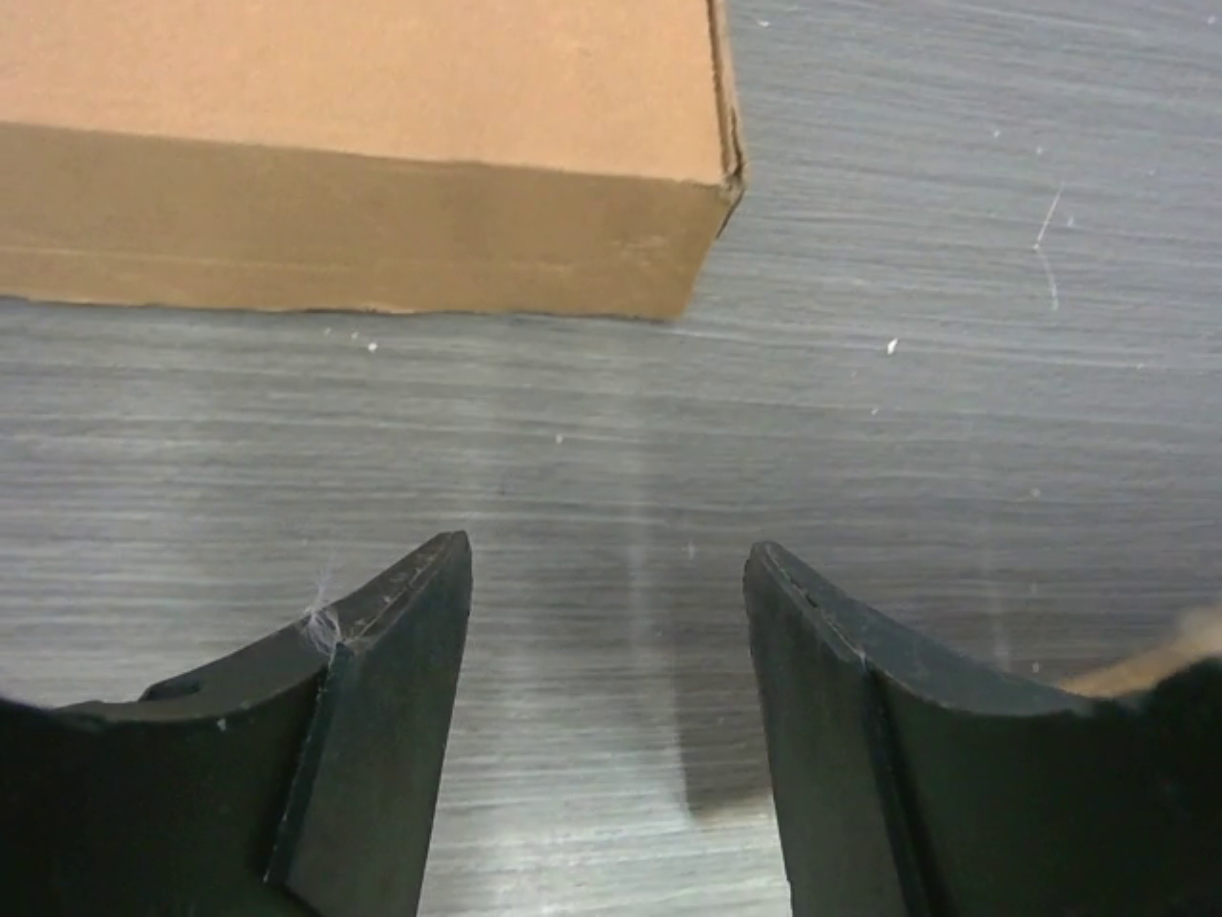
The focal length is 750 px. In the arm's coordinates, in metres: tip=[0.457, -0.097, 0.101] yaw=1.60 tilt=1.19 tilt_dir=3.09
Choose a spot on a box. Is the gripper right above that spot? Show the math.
Box: at (222, 153)
Where the gripper would land: (542, 596)
Error right in the picture ≈ -0.091 m
Error up in the picture ≈ 0.097 m
Picture right, in the arm's axes = (cos(yaw), sin(yaw)) = (cos(1.60), sin(1.60)) = (-0.029, 1.000)
Picture up, in the arm's axes = (-sin(yaw), cos(yaw)) = (-1.000, -0.029)
Move = error right × picture right + error up × picture up = -0.091 × (-0.029, 1.000) + 0.097 × (-1.000, -0.029) = (-0.094, -0.094) m
Target = tip + move = (0.457, -0.097) + (-0.094, -0.094) = (0.363, -0.191) m
Distance to move = √((-0.094)² + (-0.094)²) = 0.133 m
Lined up (within 0.02 m)? 0.133 ≥ 0.02, so no
